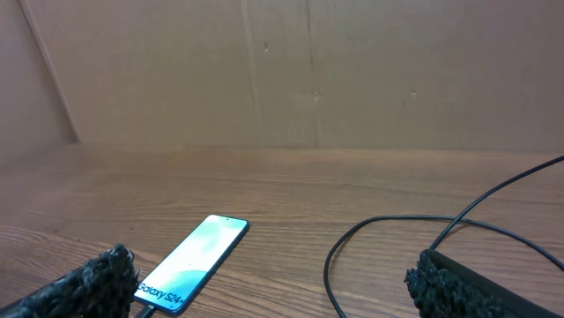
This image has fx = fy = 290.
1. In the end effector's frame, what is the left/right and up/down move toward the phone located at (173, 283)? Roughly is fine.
Left by 0.13 m / down by 0.20 m.
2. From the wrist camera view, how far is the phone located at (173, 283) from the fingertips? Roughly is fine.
0.29 m.
